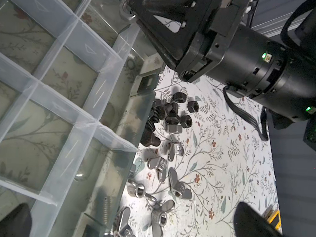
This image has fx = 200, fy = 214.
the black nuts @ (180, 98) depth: 36.3 cm
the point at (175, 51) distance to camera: 19.3 cm
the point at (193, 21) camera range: 19.0 cm
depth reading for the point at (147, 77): 29.2 cm
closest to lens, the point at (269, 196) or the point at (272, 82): the point at (272, 82)
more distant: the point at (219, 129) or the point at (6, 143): the point at (219, 129)
